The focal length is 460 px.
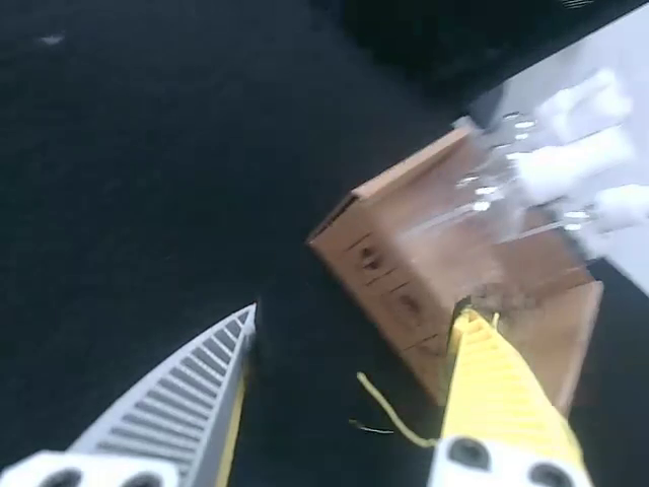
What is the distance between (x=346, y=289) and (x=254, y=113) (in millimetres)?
132

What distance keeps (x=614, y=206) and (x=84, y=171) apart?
10.71 inches

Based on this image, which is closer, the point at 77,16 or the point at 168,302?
the point at 168,302

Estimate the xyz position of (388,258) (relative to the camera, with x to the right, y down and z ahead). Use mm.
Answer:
(39, 11, 237)

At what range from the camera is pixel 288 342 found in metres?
0.232

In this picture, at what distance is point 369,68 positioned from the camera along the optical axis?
413 millimetres

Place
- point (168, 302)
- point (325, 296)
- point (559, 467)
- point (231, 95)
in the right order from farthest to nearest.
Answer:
point (231, 95), point (325, 296), point (168, 302), point (559, 467)

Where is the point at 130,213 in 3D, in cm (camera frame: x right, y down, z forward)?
(-8.8, -1.2, 22.3)

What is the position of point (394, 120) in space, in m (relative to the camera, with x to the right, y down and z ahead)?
(0.069, -0.100, 0.391)

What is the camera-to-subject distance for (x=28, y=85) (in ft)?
0.751

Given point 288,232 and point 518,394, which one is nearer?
point 518,394

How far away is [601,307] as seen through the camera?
0.408m

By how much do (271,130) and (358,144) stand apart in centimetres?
7.5

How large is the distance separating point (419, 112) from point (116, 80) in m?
0.262

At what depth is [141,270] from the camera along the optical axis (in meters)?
0.212

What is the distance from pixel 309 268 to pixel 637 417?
0.965ft

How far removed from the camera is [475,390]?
92 mm

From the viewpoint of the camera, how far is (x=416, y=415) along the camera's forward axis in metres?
0.250

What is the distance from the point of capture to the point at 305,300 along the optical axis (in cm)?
25.0

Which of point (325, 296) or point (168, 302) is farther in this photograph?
point (325, 296)

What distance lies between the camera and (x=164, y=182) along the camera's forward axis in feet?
0.794

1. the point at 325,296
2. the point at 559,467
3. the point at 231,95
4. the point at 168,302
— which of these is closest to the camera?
the point at 559,467

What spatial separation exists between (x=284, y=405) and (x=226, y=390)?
0.128m
